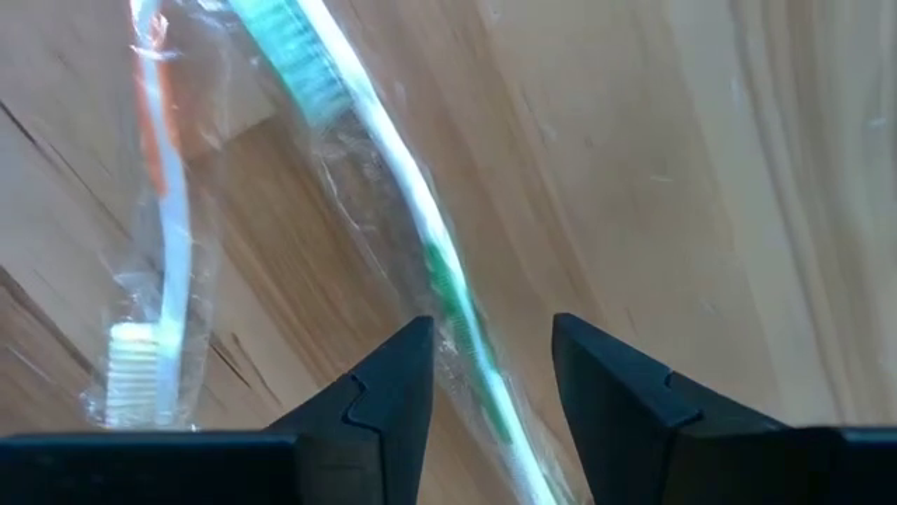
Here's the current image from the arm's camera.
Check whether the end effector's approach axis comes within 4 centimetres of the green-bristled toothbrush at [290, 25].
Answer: no
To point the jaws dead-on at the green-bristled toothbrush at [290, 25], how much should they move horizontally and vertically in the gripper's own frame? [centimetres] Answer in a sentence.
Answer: To line the gripper up with the green-bristled toothbrush at [290, 25] in its own frame, it should move 4.6 centimetres to the left and 6.7 centimetres up.
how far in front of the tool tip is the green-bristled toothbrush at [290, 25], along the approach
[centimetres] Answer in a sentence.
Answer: The along-axis distance from the fingertips to the green-bristled toothbrush at [290, 25] works out to 1.2 centimetres.
